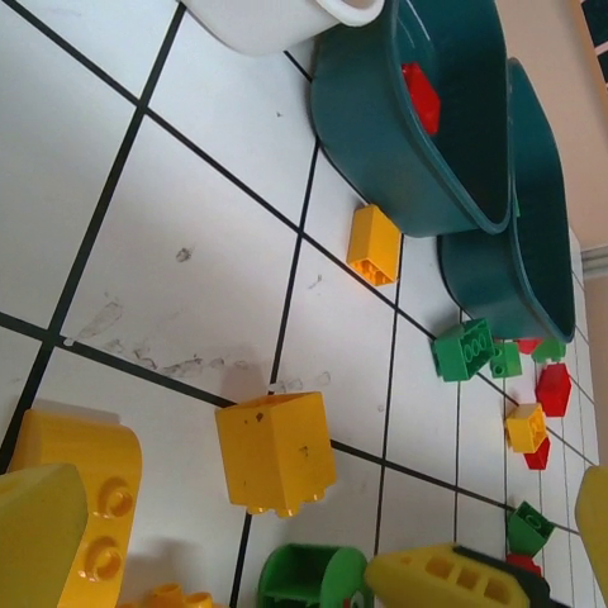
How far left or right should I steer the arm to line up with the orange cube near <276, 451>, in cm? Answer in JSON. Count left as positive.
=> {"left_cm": 1.9}
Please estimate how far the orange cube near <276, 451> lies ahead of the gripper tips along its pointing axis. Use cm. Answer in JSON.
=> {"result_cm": 7.3}
